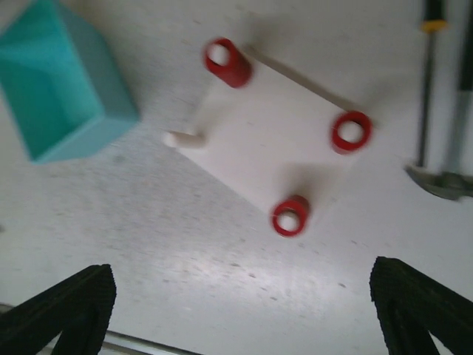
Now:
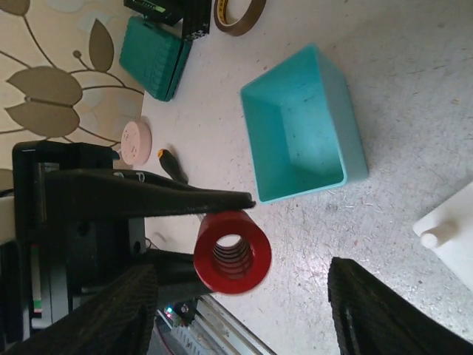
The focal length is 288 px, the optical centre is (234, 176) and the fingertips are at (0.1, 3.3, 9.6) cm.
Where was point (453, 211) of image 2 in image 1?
[199, 126]
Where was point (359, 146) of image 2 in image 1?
[124, 93]
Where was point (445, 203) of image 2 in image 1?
[193, 120]
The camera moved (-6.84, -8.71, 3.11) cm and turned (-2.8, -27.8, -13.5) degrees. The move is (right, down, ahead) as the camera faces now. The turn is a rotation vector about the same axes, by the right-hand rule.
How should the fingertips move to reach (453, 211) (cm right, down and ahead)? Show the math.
Match in image 1: (199, 126)
Lens distortion: small
Corrected for the turn = (199, 126) rotated by (2.8, 27.8, 13.5) degrees = (359, 117)
Parallax in x = 359 - 453 = -94 px
Pixels from centre = 359 - 234 = 125 px
Depth = (focal length * move right - pixels from centre * move ahead) / parallax = (288 * (-6.84) - 125 * 3.11) / (-94) = (-1969.92 - 388.75) / (-94) = -2358.67 / (-94) = 25.1 cm
Right of the camera: about 19.4 cm
Down from the camera: about 3.1 cm
From the fingertips = (right, down, depth) - fingertips = (19.4, 3.1, 25.1) - (0.1, 3.3, 9.6) = (19.3, -0.2, 15.5) cm
If I closed now, would that point be between the fingertips? no
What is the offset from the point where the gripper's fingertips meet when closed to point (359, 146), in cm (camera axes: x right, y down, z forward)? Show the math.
Match in image 1: (124, 93)
Lens distortion: small
Corrected for the turn = (124, 93) rotated by (2.8, 27.8, 13.5) degrees = (290, 75)
Parallax in y = 75 - 146 = -71 px
Pixels from centre = 75 - 176 = -101 px
Depth = (focal length * move down - pixels from centre * move ahead) / parallax = (288 * (-8.71) - (-101) * 3.11) / (-71) = (-2508.48 - (-314.11)) / (-71) = -2194.37 / (-71) = 30.9 cm
Right of the camera: about 13.6 cm
Down from the camera: about -3.3 cm
From the fingertips = (right, down, depth) - fingertips = (13.6, -3.3, 30.9) - (0.1, 3.3, 9.6) = (13.5, -6.6, 21.3) cm
If I closed now, would that point be between the fingertips? no
